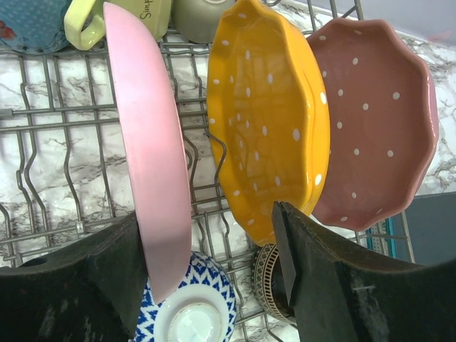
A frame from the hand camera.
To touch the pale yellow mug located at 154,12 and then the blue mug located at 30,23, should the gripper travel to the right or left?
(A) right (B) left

B

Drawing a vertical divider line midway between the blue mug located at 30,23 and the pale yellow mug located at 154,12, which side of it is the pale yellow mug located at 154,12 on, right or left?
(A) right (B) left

A

